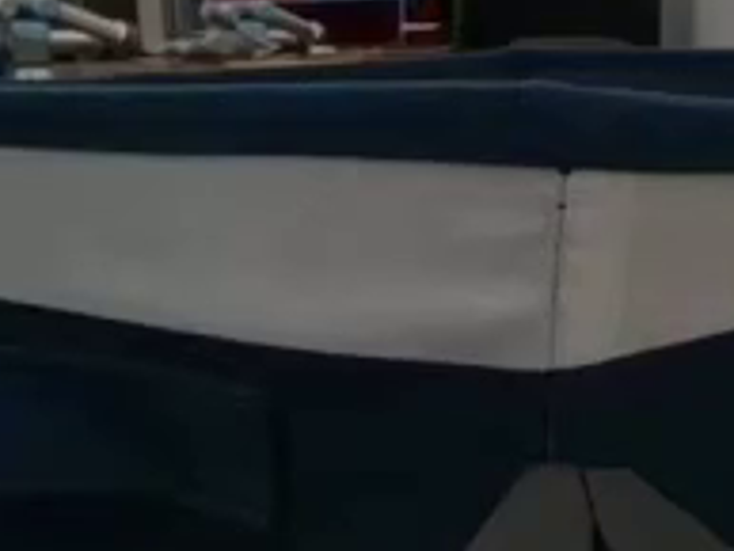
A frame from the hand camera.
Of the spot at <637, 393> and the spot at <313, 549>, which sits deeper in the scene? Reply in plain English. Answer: The spot at <313, 549> is further.
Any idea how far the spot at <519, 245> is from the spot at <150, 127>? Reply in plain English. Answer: That's roughly 65 mm.
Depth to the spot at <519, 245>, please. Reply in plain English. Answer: Depth: 167 mm.
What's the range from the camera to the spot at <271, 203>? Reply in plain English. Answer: I'd say 183 mm.
